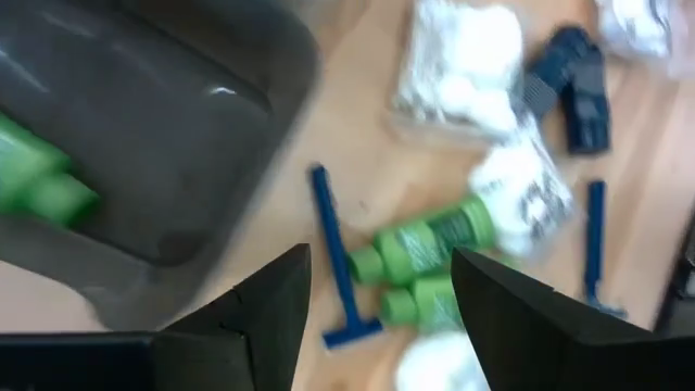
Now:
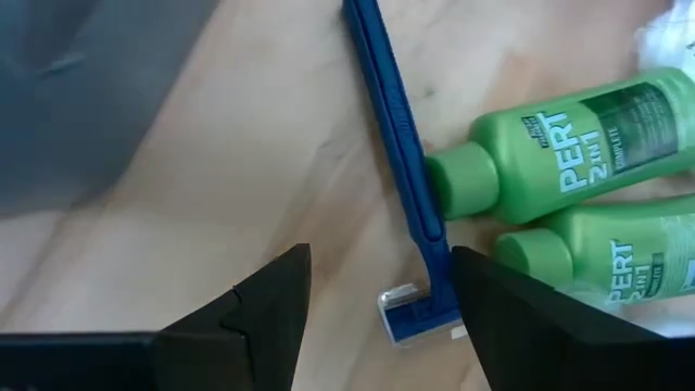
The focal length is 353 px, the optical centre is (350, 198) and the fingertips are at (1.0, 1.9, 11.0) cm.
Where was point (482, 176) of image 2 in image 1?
[374, 264]
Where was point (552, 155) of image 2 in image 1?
[408, 252]
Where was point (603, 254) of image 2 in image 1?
[429, 304]
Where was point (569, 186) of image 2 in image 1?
[418, 266]
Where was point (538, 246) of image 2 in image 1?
[400, 298]
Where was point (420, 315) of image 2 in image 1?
[341, 339]
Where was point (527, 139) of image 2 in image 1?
[396, 245]
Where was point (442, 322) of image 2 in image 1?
[354, 341]
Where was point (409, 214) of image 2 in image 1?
[340, 283]
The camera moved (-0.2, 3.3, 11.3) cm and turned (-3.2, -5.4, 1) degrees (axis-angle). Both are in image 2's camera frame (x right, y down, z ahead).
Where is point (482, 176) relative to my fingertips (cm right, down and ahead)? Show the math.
Same point in image 1: (374, 264)
Lens distortion: small
Without the rotation = (374, 264) rotated by (3.2, 5.4, -1) degrees = (408, 244)
Shift in x = 408 - 482 = -74 px
Pixels from centre = 408 - 350 = 58 px
Depth = (focal length × move right - pixels from centre × move ahead) / shift = (353 × (-0.2) - 58 × 11.3) / (-74) = (-70.6 - 655.4) / (-74) = -726 / (-74) = 9.8 cm
Right of the camera = (x - centre x) × depth / focal length = (482 - 350) × 9.8 / 353 = 3.7 cm
Down from the camera = (y - centre y) × depth / focal length = (176 - 198) × 9.8 / 353 = -0.6 cm
From the fingertips = (right, down, depth) - fingertips = (3.7, -0.6, 9.8) - (1.0, 1.9, 11.0) = (2.7, -2.5, -1.2) cm
If I closed now, would that point be between the fingertips? no
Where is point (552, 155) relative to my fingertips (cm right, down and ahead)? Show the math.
Same point in image 1: (408, 252)
Lens distortion: small
Without the rotation = (408, 252) rotated by (3.2, 5.4, -1) degrees = (443, 232)
Shift in x = 443 - 552 = -109 px
Pixels from centre = 443 - 350 = 93 px
Depth = (focal length × move right - pixels from centre × move ahead) / shift = (353 × (-0.2) - 93 × 11.3) / (-109) = (-70.6 - 1050.9) / (-109) = -1121.5 / (-109) = 10.3 cm
Right of the camera = (x - centre x) × depth / focal length = (552 - 350) × 10.3 / 353 = 5.9 cm
Down from the camera = (y - centre y) × depth / focal length = (155 - 198) × 10.3 / 353 = -1.3 cm
From the fingertips = (right, down, depth) - fingertips = (5.9, -1.3, 10.3) - (1.0, 1.9, 11.0) = (4.9, -3.2, -0.7) cm
If I closed now, would that point be between the fingertips? no
